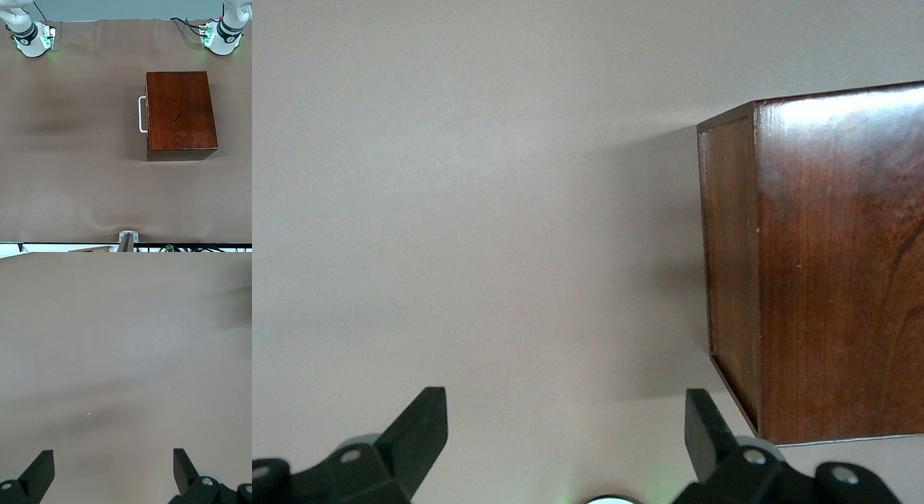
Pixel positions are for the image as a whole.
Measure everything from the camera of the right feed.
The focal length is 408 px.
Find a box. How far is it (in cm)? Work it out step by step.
Position in the image: (819, 262)
Edge pixels: (809, 96), (828, 440)
Apparent size = sqrt((828 - 809)^2 + (440 - 96)^2) = 345 px
Actual size: about 33.6 cm
Distance from the camera = focal length * actual size / apparent size = 408 * 33.6 / 345 = 39.7 cm
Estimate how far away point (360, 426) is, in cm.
66.4
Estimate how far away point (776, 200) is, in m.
0.364
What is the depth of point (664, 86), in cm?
54.5
